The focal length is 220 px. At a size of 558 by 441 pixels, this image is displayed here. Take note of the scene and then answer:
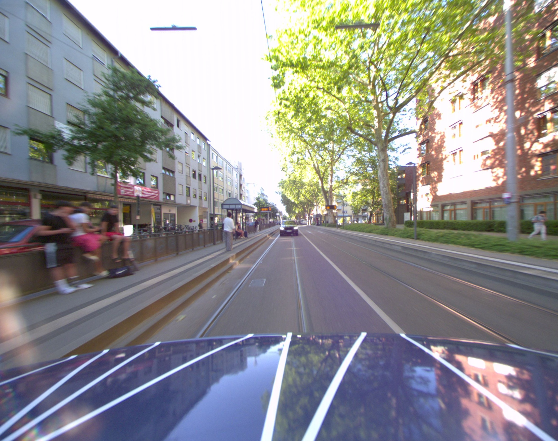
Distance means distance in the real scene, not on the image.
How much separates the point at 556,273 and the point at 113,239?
11106 millimetres

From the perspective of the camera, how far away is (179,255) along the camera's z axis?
9687mm

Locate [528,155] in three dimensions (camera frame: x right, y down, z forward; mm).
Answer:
(19863, -5195, 16503)

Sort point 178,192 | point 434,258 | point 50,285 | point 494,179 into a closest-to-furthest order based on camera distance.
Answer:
point 50,285, point 434,258, point 494,179, point 178,192

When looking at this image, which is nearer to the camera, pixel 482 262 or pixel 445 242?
pixel 482 262

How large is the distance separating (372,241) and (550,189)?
14.6 m

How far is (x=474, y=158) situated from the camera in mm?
21625

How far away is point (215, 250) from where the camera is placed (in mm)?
11094

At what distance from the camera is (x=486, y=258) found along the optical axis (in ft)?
23.3

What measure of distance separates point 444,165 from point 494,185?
7.57 metres

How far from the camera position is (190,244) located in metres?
10.3

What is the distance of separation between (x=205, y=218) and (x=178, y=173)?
11019 millimetres

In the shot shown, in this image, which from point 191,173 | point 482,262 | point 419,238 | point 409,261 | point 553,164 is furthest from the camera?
point 191,173

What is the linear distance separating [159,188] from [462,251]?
25470 millimetres

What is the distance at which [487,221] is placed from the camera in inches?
724

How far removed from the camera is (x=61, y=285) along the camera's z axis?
4405mm

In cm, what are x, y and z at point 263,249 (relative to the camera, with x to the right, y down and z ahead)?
(-89, 173, 1327)

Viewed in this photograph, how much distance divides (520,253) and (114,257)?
11982mm

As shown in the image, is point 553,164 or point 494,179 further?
point 494,179

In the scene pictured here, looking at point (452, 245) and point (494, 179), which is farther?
point (494, 179)

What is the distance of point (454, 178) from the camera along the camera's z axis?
24.2 m

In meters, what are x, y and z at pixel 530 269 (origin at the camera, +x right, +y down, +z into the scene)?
(6.60, 1.29, 5.39)

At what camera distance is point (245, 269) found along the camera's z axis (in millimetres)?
7710
